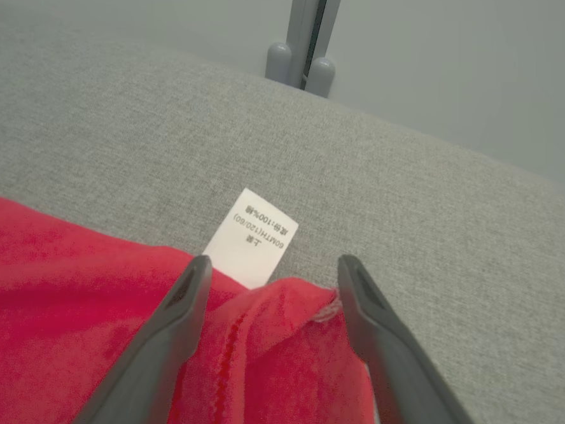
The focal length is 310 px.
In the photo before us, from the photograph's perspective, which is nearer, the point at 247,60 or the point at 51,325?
the point at 51,325

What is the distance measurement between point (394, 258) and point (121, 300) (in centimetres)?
11.2

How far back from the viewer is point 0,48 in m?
0.20

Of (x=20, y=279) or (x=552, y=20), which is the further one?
(x=552, y=20)

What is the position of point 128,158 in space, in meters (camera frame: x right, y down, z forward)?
(-0.074, -0.026, 0.149)

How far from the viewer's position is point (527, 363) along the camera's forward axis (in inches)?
4.77

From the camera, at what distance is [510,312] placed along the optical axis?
0.444 ft

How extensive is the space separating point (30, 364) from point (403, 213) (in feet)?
0.53

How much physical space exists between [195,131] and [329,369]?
135 millimetres

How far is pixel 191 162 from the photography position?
0.15 m

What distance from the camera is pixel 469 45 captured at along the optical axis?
41.4cm

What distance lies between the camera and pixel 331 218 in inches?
5.87

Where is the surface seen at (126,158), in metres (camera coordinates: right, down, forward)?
(-0.075, -0.026, 0.149)

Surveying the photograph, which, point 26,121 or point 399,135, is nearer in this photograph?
point 26,121

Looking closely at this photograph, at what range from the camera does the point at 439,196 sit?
0.581 ft

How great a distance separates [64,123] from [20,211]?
67mm

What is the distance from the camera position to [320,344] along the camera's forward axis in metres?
0.10

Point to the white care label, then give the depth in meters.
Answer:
[252,234], 0.113 meters
